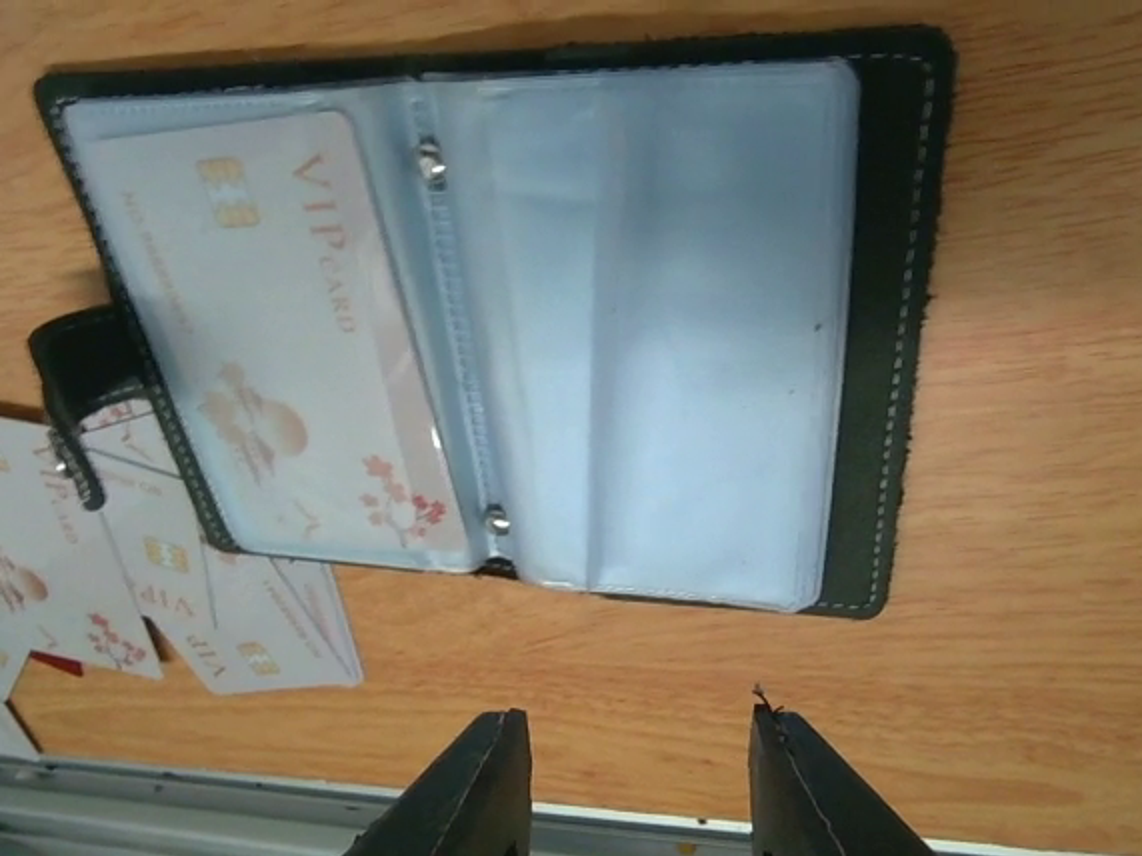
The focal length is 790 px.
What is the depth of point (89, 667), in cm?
24.5
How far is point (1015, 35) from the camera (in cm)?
10.5
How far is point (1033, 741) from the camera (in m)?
0.170
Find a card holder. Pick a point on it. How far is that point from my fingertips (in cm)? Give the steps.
Where the fingertips would meet: at (639, 753), depth ≈ 9.5 cm
Card holder: at (629, 375), depth ≈ 13.4 cm
Forward = object depth − fingertip depth = 13.4 − 9.5 = 3.9 cm
Right of the fingertips ≈ -0.2 cm
Down from the fingertips ≈ -5.1 cm
Total distance = √(forward² + right² + down²) = √(3.9² + (-0.2)² + (-5.1)²) = 6.4 cm
